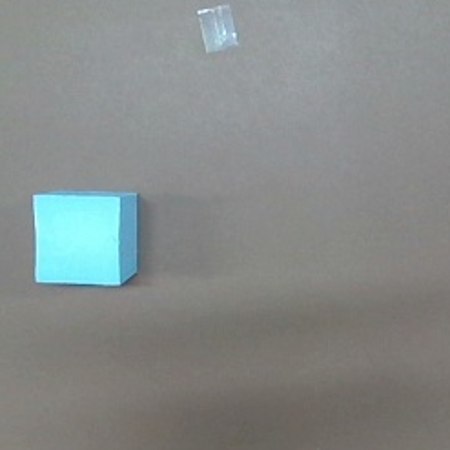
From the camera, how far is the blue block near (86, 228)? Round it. around 0.48 m
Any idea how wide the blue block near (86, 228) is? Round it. around 0.07 m
